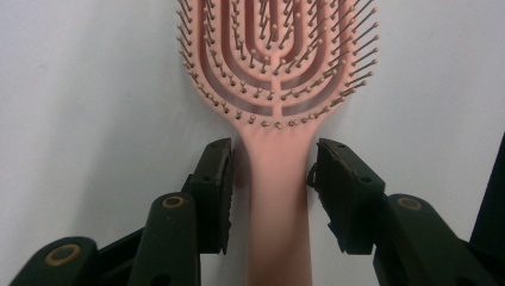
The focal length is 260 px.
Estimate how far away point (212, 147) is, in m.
0.090
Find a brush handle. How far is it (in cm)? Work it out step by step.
Pixel: (279, 241)
Edge pixels: (250, 209), (306, 209)
Apparent size = 306 − 250 = 56 px
Actual size ≈ 1.8 cm
Depth = focal length × actual size / apparent size = 260 × 1.8 / 56 = 8.4 cm
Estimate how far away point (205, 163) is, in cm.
7.9
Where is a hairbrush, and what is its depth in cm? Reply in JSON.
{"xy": [278, 54], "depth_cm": 8.5}
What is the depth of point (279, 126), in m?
0.083
